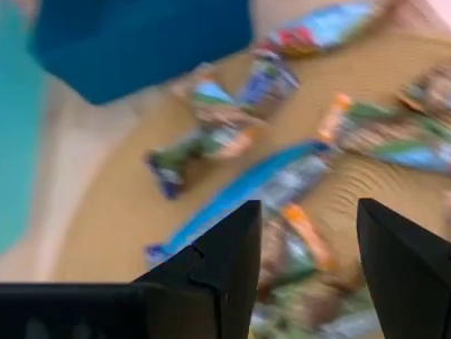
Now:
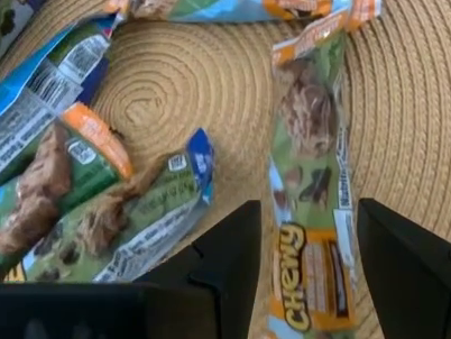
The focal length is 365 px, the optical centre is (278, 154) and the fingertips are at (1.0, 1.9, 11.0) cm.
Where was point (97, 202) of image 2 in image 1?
[308, 286]
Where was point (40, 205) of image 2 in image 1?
[263, 276]
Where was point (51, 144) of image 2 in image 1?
[275, 231]
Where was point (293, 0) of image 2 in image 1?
out of view
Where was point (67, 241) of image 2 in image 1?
[282, 312]
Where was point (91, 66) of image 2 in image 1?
[306, 178]
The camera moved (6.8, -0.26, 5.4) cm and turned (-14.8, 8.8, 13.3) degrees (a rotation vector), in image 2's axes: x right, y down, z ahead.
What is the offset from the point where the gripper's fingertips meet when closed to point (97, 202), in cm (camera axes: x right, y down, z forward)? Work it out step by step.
In image 1: (308, 286)
Lens distortion: small
Without the rotation = (308, 286) rotated by (14.8, -8.8, -13.3) degrees = (269, 183)
Shift in x = 269 − 97 = 172 px
Pixels from centre = 269 − 278 = -9 px
Depth = (focal length × move right − pixels from centre × move ahead) ÷ shift = (365 × 6.8 − (-9) × 5.4) ÷ 172 = (2482 − (-48.6)) ÷ 172 = 2530.6 ÷ 172 = 14.7 cm
Right of the camera = (x − centre x) × depth ÷ focal length = (97 − 278) × 14.7 ÷ 365 = -7.3 cm
Down from the camera = (y − centre y) × depth ÷ focal length = (202 − 154) × 14.7 ÷ 365 = 1.9 cm
Offset = (right, down, depth) − fingertips = (-7.3, 1.9, 14.7) − (1.0, 1.9, 11.0) = (-8.3, 0.0, 3.7) cm
Between the fingers? no
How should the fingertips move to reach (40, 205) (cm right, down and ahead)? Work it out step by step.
In image 1: (263, 276)
Lens distortion: small
Without the rotation = (263, 276) rotated by (14.8, -8.8, -13.3) degrees = (225, 186)
Shift in x = 225 − 40 = 185 px
Pixels from centre = 225 − 278 = -53 px
Depth = (focal length × move right − pixels from centre × move ahead) ÷ shift = (365 × 6.8 − (-53) × 5.4) ÷ 185 = (2482 − (-286.2)) ÷ 185 = 2768.2 ÷ 185 = 15.0 cm
Right of the camera ≈ -9.9 cm
Down from the camera ≈ 2.2 cm
Offset = (right, down, depth) − fingertips = (-9.9, 2.2, 15.0) − (1.0, 1.9, 11.0) = (-10.9, 0.3, 4.0) cm
Between the fingers? no
